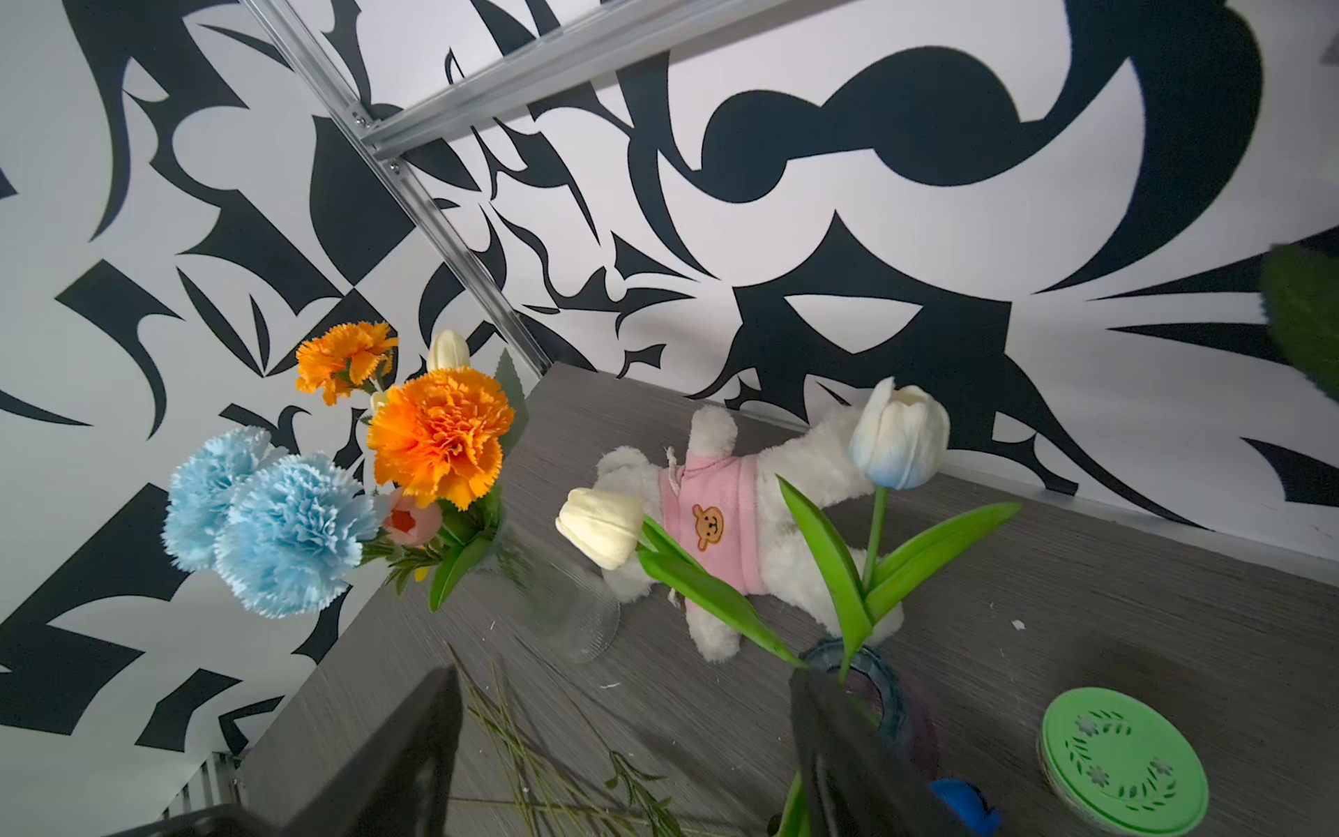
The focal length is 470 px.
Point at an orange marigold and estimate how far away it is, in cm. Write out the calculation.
Location: (443, 420)
Endpoints: (373, 418), (502, 452)
Apparent size = √((502 − 373)² + (452 − 418)²) = 133 px
Actual size ≈ 6.6 cm
Depth = focal length × actual size / apparent size = 470 × 6.6 / 133 = 23.3 cm
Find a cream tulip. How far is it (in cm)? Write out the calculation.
Location: (597, 521)
Endpoints: (557, 517), (638, 537)
Apparent size = √((638 − 557)² + (537 − 517)²) = 83 px
Actual size ≈ 4.2 cm
Depth = focal length × actual size / apparent size = 470 × 4.2 / 83 = 23.8 cm
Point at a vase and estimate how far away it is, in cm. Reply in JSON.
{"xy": [876, 687], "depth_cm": 26.6}
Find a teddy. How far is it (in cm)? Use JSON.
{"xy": [713, 498], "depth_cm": 43.5}
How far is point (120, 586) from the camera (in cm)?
56.0
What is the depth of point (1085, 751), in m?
0.276
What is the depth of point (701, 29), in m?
0.277
